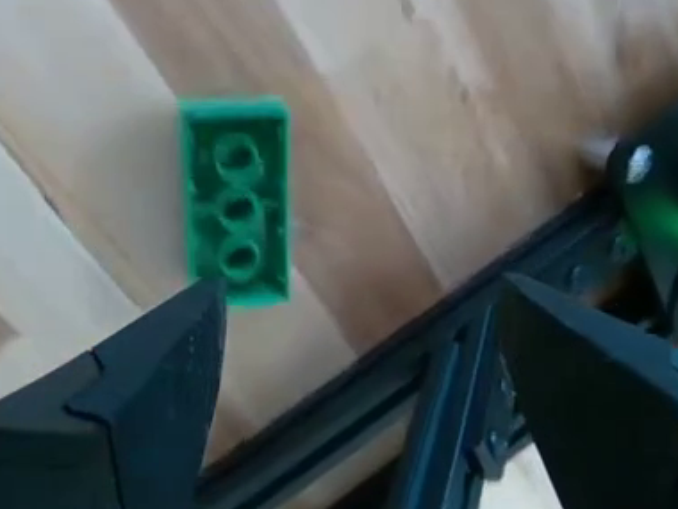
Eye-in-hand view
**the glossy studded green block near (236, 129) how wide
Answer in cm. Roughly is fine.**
3

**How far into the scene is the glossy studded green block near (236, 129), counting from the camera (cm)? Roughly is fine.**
18

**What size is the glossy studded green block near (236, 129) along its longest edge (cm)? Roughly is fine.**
7

